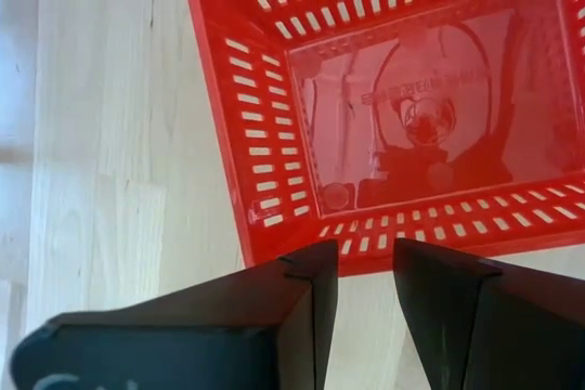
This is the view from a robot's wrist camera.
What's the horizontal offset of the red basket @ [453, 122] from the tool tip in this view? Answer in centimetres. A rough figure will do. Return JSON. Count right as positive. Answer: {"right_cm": 5}
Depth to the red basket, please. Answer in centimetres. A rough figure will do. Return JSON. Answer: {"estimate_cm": 17}
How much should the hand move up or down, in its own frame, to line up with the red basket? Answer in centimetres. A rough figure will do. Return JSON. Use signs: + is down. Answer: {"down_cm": -3}
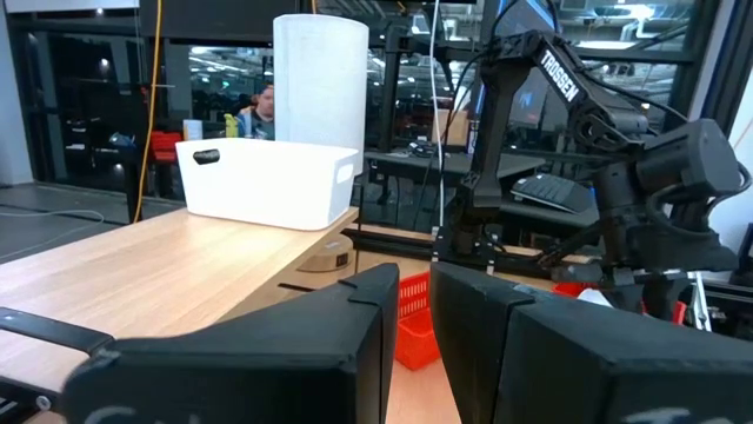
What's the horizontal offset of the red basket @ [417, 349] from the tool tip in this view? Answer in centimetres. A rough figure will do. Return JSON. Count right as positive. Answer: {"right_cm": 3}
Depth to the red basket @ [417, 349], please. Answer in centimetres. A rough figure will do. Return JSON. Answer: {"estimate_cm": 45}
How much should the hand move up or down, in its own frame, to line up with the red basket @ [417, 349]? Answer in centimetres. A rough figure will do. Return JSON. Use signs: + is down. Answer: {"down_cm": 24}
